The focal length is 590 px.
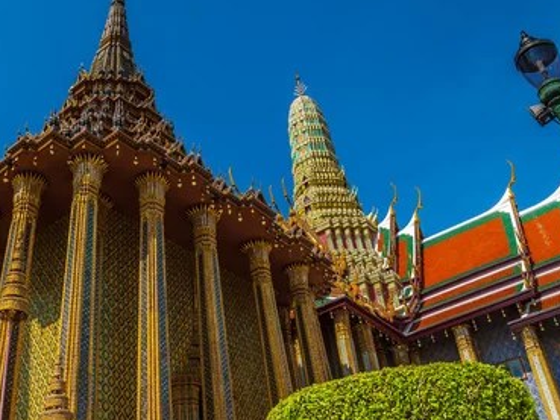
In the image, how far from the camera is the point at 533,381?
19784 mm

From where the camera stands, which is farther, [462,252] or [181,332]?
[462,252]

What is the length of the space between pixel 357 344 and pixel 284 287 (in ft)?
13.0

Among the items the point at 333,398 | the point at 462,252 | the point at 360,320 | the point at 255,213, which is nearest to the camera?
the point at 333,398

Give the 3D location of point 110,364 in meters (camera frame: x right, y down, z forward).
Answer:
(-3.17, 2.88, 10.87)

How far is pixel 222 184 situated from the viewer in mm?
13800

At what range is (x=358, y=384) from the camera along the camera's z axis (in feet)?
17.6

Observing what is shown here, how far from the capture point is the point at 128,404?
10671 mm

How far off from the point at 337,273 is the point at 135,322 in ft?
29.3

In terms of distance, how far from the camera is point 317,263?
1710 cm

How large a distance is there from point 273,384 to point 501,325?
1142 centimetres

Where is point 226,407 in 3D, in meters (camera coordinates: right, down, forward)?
(-1.01, 3.69, 11.12)

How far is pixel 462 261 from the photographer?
24.7 metres

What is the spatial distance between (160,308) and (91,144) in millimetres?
3528

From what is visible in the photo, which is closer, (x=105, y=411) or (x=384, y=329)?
(x=105, y=411)

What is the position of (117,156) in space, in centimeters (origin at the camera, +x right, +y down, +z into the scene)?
(-329, -107, 1175)

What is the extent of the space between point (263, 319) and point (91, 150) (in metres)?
5.76

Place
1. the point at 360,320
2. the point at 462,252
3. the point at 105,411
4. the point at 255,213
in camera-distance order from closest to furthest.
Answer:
the point at 105,411 → the point at 255,213 → the point at 360,320 → the point at 462,252

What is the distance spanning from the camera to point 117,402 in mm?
10492

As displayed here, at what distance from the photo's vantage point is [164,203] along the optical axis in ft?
41.6

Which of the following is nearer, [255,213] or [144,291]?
[144,291]

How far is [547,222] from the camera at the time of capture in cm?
2371

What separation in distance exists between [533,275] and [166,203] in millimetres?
14255
